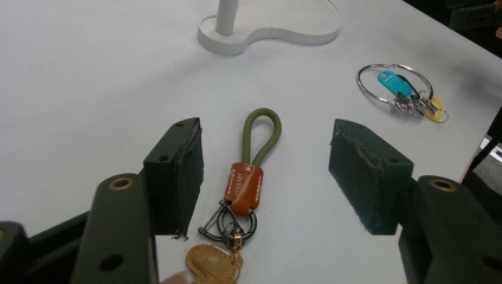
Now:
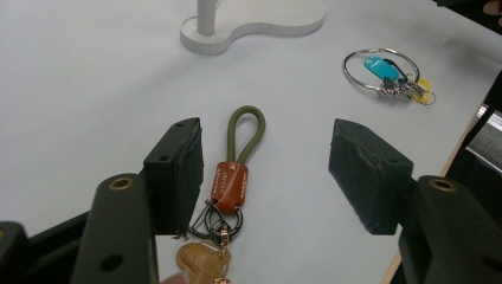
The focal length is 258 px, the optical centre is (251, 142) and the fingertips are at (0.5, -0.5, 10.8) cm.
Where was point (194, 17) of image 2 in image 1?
[213, 16]
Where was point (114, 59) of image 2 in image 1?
[129, 51]
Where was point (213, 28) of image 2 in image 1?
[232, 29]
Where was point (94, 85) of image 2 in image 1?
[106, 76]
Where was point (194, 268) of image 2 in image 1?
[205, 271]
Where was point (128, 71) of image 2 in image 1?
[143, 64]
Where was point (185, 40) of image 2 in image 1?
[203, 39]
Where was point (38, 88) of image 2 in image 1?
[46, 74]
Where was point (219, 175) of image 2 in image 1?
[234, 176]
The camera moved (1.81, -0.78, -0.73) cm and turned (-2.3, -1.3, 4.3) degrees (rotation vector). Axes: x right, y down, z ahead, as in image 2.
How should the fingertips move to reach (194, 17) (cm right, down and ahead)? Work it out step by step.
In image 1: (213, 16)
Lens distortion: small
With the camera's turn undone = (213, 16) rotated by (2.3, 1.3, -4.3) degrees = (208, 6)
Disparity in x = 208 − 194 = 14 px
Pixels from centre = 208 − 251 = -43 px
Depth = (focal length × move right − pixels from centre × move ahead) / disparity = (258 × 1.81 − (-43) × (-0.73)) / 14 = (466.98 − 31.39) / 14 = 435.59 / 14 = 31.1 cm
Right of the camera = (x − centre x) × depth / focal length = (194 − 251) × 31.1 / 258 = -6.9 cm
Down from the camera = (y − centre y) × depth / focal length = (17 − 142) × 31.1 / 258 = -15.1 cm
From the fingertips = (right, down, depth) − fingertips = (-6.9, -15.1, 31.1) − (0.5, -0.5, 10.8) = (-7.4, -14.6, 20.3) cm
Would the fingertips close on that exact spot? no
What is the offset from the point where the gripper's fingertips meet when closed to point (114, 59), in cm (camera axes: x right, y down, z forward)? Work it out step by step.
In image 1: (129, 51)
Lens distortion: small
With the camera's turn undone = (129, 51) rotated by (2.3, 1.3, -4.3) degrees = (128, 50)
Disparity in x = 128 − 114 = 14 px
Pixels from centre = 128 − 251 = -123 px
Depth = (focal length × move right − pixels from centre × move ahead) / disparity = (258 × 1.81 − (-123) × (-0.73)) / 14 = (466.98 − 89.79) / 14 = 377.19 / 14 = 26.9 cm
Right of the camera = (x − centre x) × depth / focal length = (114 − 251) × 26.9 / 258 = -14.3 cm
Down from the camera = (y − centre y) × depth / focal length = (59 − 142) × 26.9 / 258 = -8.7 cm
From the fingertips = (right, down, depth) − fingertips = (-14.3, -8.7, 26.9) − (0.5, -0.5, 10.8) = (-14.8, -8.2, 16.1) cm
Would the fingertips close on that exact spot? no
